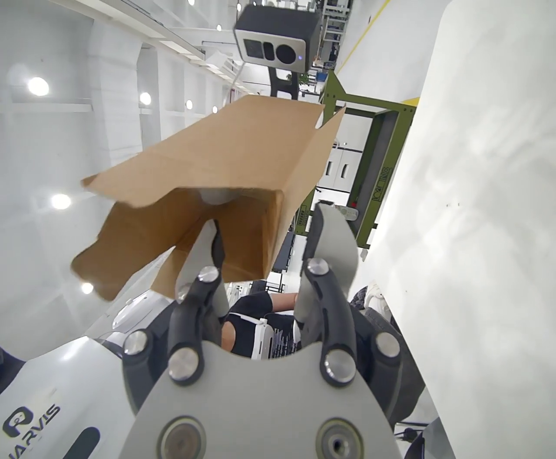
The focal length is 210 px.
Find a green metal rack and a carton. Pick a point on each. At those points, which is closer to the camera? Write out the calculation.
Green metal rack: at (391, 124), depth ~ 87.9 cm
Carton: at (263, 150), depth ~ 12.0 cm
Depths: 12.0 < 87.9
Closer: carton
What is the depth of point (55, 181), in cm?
309.0
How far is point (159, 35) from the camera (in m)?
3.572
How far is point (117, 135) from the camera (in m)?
3.711
